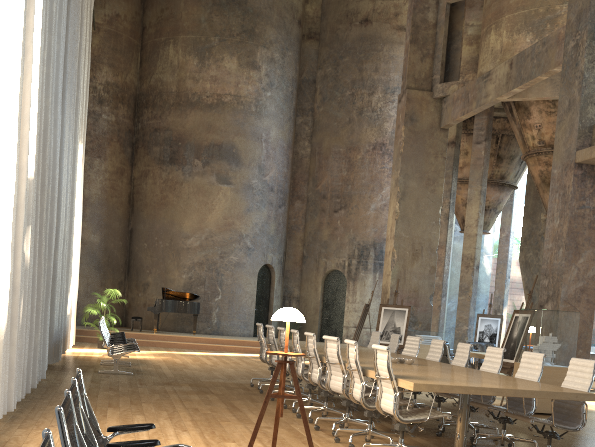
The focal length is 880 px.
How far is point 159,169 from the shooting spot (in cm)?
2687

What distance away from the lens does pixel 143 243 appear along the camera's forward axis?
26933 millimetres

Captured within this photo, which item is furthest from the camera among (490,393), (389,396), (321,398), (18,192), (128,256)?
(128,256)

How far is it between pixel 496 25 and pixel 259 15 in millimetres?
10097

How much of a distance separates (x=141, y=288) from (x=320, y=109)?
805 centimetres

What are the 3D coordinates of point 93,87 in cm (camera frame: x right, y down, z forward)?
(-590, -386, 2632)

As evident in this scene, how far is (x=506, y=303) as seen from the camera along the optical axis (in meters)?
25.3

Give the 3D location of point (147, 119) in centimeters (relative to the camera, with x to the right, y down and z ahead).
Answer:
(-454, -308, 2741)

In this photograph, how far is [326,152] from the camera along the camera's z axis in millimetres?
28498

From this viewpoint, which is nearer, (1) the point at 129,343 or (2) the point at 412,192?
(1) the point at 129,343

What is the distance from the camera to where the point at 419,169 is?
21.0m

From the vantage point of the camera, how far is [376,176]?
1089 inches

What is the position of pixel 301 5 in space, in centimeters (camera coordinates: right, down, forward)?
(10, -663, 2894)

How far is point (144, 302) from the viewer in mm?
26633

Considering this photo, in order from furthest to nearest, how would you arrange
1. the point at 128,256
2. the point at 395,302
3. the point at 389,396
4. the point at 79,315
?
1. the point at 128,256
2. the point at 79,315
3. the point at 395,302
4. the point at 389,396

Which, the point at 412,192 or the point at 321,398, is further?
the point at 412,192

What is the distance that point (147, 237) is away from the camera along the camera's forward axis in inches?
1057

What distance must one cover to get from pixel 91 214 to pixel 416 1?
36.1 ft

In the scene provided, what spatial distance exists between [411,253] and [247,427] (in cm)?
1227

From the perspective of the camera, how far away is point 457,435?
25.9ft

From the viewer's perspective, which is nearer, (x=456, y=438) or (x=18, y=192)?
(x=456, y=438)

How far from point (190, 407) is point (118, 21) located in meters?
18.9

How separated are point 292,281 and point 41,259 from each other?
18491mm
